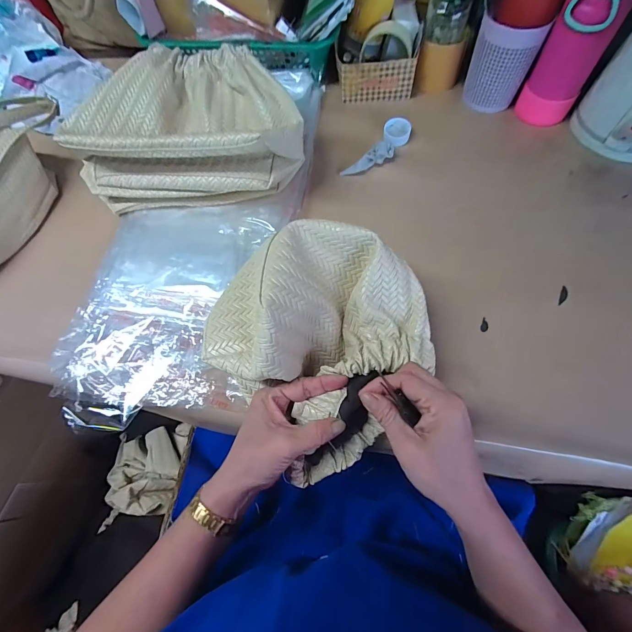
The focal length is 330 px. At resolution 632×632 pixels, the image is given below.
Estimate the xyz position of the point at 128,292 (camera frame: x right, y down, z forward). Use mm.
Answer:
(-248, -31, 436)

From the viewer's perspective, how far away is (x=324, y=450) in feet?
1.131

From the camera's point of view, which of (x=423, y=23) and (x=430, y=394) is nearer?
(x=430, y=394)

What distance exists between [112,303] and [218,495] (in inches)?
11.72

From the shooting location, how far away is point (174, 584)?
0.270 m

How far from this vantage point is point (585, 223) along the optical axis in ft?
1.478

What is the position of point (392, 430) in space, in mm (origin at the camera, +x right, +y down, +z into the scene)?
(62, 94, 270)

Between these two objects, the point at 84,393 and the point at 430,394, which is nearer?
the point at 430,394

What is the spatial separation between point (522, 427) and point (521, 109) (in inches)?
20.11

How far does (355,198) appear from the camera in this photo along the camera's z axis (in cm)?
50.1

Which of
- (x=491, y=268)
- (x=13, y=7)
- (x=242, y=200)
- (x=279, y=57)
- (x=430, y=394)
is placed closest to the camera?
(x=430, y=394)

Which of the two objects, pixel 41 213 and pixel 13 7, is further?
pixel 13 7

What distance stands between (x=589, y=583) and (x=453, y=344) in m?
0.340

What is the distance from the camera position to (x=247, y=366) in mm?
301

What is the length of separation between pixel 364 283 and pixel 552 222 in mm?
324

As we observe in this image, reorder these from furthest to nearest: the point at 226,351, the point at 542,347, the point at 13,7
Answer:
1. the point at 13,7
2. the point at 542,347
3. the point at 226,351

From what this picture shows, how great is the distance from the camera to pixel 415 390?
272mm

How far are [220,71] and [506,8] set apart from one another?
41.0cm

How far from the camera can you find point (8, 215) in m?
0.481

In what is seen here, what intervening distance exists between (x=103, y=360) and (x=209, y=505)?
9.20 inches

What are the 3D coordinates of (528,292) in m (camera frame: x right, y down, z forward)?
(0.268, -0.029, 0.416)

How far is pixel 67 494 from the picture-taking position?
0.804 metres

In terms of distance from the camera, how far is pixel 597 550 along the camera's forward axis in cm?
39.8
